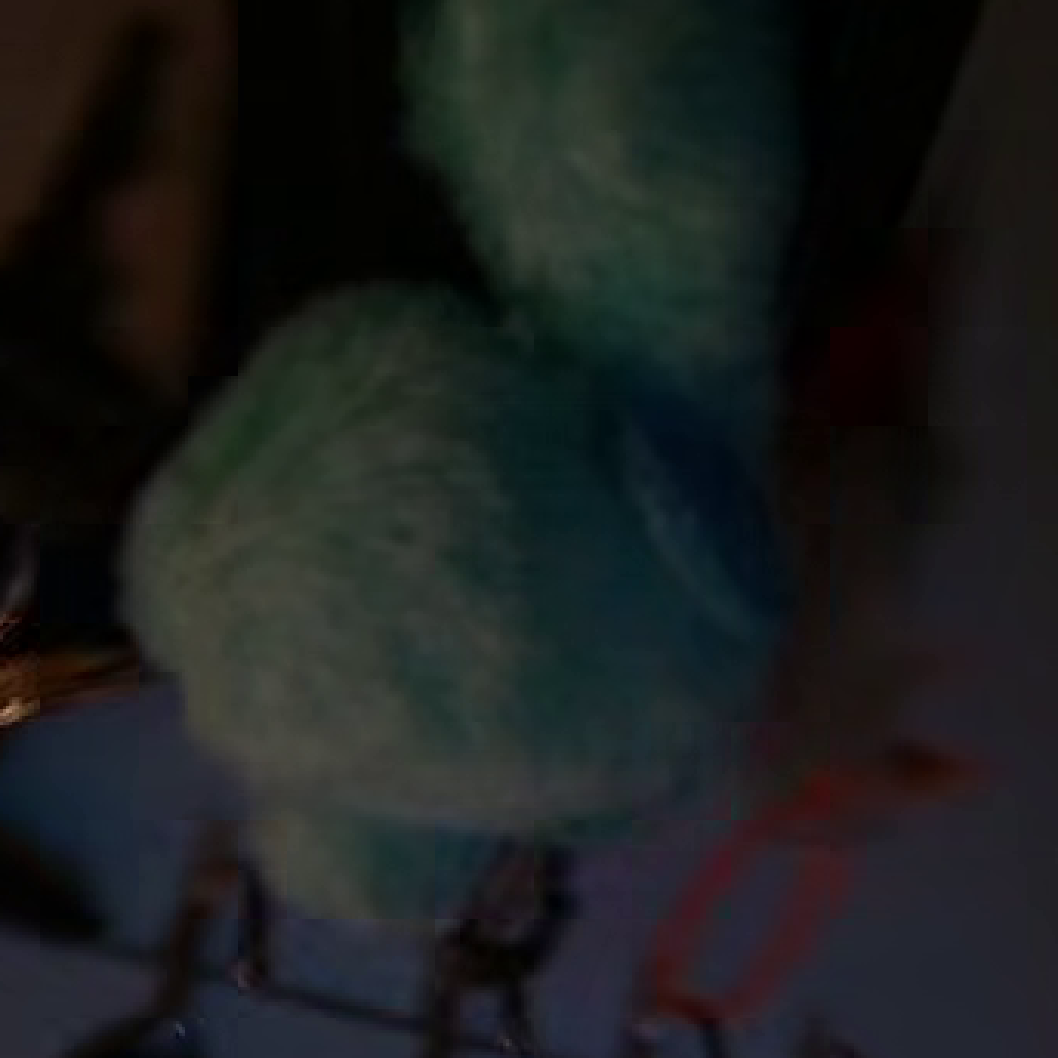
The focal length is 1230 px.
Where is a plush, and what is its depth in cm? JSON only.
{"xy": [451, 572], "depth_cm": 5.9}
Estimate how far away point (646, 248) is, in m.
0.060
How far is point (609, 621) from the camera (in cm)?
6.0
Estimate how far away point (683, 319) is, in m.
0.061
